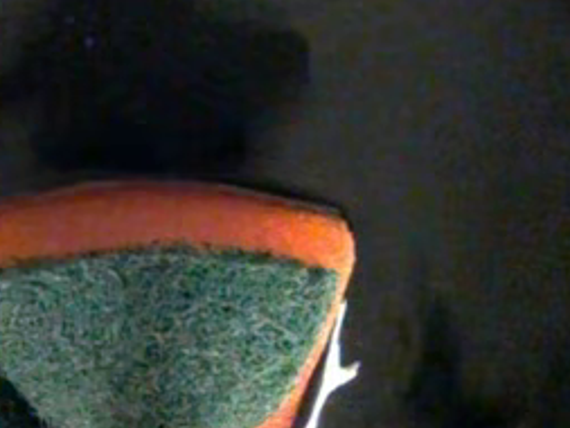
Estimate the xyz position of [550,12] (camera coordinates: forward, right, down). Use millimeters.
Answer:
(112, 36, -28)

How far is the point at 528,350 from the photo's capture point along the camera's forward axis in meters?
0.12

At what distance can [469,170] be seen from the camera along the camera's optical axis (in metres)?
0.11

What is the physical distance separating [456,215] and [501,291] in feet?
0.05

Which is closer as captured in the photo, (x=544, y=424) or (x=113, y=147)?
(x=113, y=147)

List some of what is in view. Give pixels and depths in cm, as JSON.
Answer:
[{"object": "black wet tray", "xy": [553, 174], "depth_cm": 11.5}]

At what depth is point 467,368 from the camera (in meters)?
0.12

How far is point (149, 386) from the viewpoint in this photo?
0.279 feet

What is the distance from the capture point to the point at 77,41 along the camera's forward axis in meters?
0.10

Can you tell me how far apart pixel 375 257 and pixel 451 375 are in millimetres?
22

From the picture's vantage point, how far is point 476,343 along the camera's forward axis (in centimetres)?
11.5

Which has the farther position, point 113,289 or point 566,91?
point 566,91

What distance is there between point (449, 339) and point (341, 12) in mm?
50

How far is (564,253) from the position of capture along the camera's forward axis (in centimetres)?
11.7

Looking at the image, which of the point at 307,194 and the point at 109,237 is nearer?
the point at 109,237

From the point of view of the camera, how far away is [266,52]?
0.332 feet

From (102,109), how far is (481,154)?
0.177 feet

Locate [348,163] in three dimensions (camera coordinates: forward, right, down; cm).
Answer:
(10.6, 0.8, -0.7)
